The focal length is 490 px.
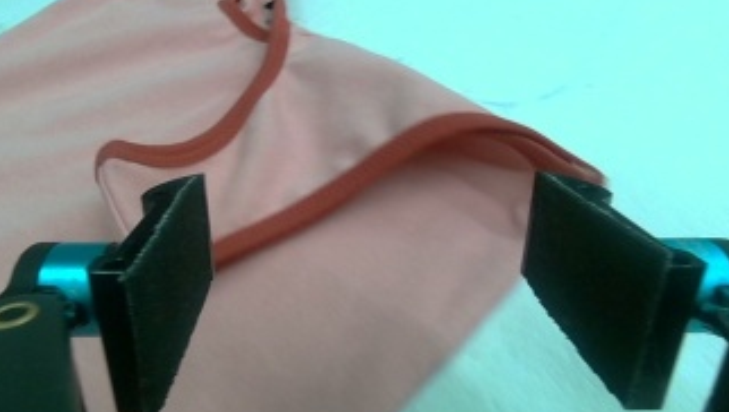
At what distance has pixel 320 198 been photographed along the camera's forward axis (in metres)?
0.168

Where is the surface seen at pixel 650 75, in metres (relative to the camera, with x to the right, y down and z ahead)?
(0.127, -0.058, 0.232)

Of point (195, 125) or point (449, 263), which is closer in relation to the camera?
point (449, 263)

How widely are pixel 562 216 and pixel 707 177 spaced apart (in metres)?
0.123

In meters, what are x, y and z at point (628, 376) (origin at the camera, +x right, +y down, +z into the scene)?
(0.042, 0.027, 0.082)

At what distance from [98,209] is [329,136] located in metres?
0.091

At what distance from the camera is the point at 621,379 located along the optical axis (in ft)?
0.273

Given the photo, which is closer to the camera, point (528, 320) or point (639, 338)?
point (639, 338)

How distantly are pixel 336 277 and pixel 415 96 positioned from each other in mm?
72

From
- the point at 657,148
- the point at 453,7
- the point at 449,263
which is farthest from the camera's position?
the point at 453,7

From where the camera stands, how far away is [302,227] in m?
0.168

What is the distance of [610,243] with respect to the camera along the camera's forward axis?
0.085 m

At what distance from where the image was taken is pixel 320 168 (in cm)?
18.1

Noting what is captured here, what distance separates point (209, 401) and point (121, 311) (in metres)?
0.071

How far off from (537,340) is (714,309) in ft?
0.229

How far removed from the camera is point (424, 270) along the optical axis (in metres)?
0.158

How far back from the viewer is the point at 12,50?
0.268m

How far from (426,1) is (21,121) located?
0.226 metres

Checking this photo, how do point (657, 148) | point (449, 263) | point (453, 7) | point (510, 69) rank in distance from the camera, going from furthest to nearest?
point (453, 7) > point (510, 69) > point (657, 148) > point (449, 263)

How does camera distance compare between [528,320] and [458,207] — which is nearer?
[528,320]

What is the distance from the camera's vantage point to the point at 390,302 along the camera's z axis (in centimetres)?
15.1

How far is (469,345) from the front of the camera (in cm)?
14.2

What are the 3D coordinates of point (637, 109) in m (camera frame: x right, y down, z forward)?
(0.113, -0.040, 0.215)
